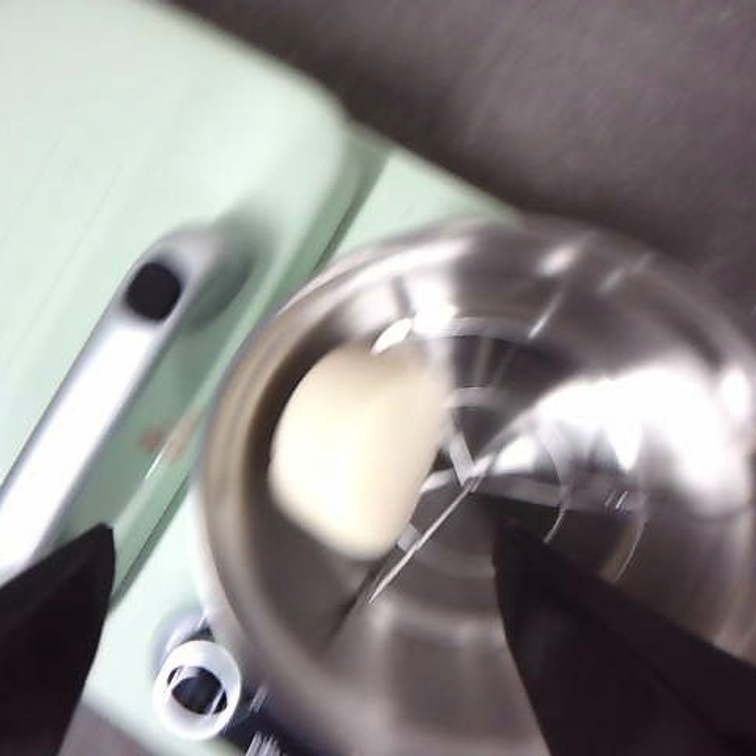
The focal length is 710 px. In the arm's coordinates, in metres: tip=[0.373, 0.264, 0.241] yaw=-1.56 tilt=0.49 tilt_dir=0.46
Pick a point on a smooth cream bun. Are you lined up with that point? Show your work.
Smooth cream bun: pixel (355, 449)
Going straight down, the gripper lands at: (368, 497)
Offset right in the image ≈ -0.003 m
Offset up in the image ≈ 0.014 m
Image right, in the arm's axes = (cos(yaw), sin(yaw)) = (cos(-1.56), sin(-1.56)) = (0.011, -1.000)
Image up, in the arm's axes = (-sin(yaw), cos(yaw)) = (1.000, 0.011)
Move = offset right * image right + offset up * image up = -0.003 * (0.011, -1.000) + 0.014 * (1.000, 0.011) = (0.014, 0.003) m
Target = tip + move = (0.373, 0.264) + (0.014, 0.003) = (0.387, 0.267) m
Distance to move = sqrt(0.014^2 + 0.003^2) = 0.014 m
Lined up (within 0.02 m)? 0.014 < 0.02, so yes
